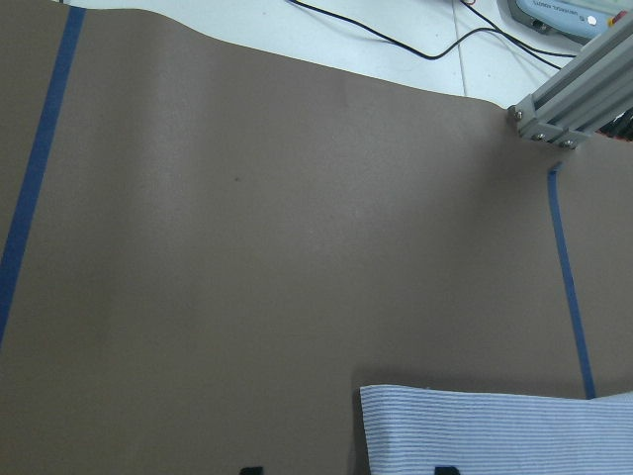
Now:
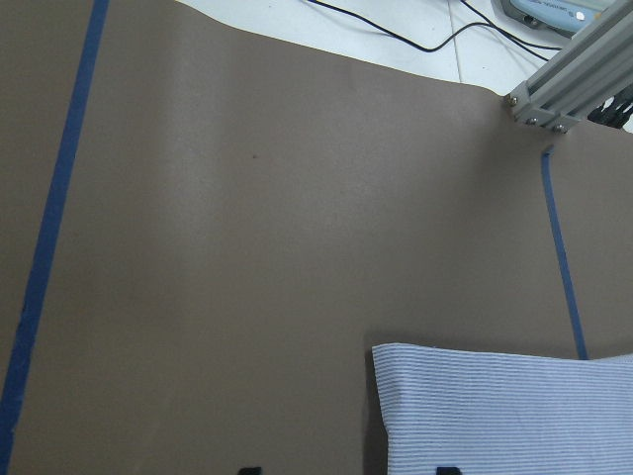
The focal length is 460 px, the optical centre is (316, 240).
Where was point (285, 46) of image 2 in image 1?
[273, 58]
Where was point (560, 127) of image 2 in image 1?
[568, 142]
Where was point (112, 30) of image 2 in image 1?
[86, 44]
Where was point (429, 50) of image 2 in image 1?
[432, 58]
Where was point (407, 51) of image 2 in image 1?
[409, 59]
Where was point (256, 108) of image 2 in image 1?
[240, 126]
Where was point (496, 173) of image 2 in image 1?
[498, 194]
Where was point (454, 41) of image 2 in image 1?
[458, 47]
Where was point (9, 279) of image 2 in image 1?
out of view
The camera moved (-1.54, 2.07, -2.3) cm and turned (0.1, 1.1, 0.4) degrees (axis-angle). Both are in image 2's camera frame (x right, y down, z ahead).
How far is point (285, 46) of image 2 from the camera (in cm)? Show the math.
In image 1: (273, 58)
Lens distortion: small
With the camera's turn undone = (273, 58) rotated by (-0.1, -1.1, -0.4) degrees = (263, 59)
Disparity in x = 263 - 285 = -22 px
Pixels from centre = 263 - 316 = -53 px
Depth = (focal length * move right - pixels from centre * move ahead) / disparity = (460 * (-1.54) - (-53) * (-2.3)) / (-22) = (-708.4 - 121.9) / (-22) = -830.3 / (-22) = 37.7 cm
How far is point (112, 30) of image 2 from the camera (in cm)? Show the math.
In image 1: (86, 44)
Lens distortion: small
With the camera's turn undone = (86, 44) rotated by (-0.1, -1.1, -0.4) degrees = (74, 45)
Disparity in x = 74 - 112 = -38 px
Pixels from centre = 74 - 316 = -242 px
Depth = (focal length * move right - pixels from centre * move ahead) / disparity = (460 * (-1.54) - (-242) * (-2.3)) / (-38) = (-708.4 - 556.6) / (-38) = -1265 / (-38) = 33.3 cm
